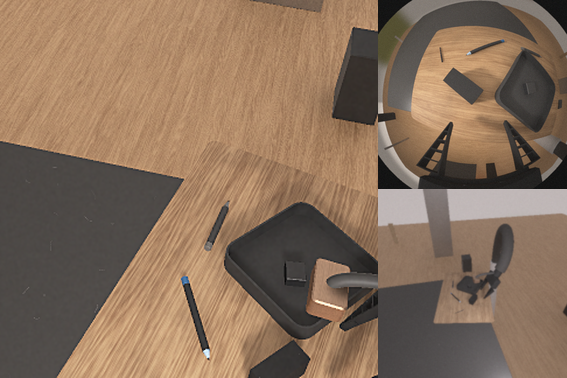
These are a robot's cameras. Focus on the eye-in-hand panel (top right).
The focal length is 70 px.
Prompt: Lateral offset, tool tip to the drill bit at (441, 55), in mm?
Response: Maybe 96 millimetres to the left.

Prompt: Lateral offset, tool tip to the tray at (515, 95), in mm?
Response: Maybe 84 millimetres to the right.

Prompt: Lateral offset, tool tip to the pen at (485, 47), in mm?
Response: Maybe 21 millimetres to the right.

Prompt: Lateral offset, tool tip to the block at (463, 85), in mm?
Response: Maybe 26 millimetres to the left.

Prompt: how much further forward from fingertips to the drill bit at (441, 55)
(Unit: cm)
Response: Roughly 11.3 centimetres.

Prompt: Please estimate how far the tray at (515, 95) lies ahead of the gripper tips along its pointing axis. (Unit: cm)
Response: Around 4.2 centimetres forward.

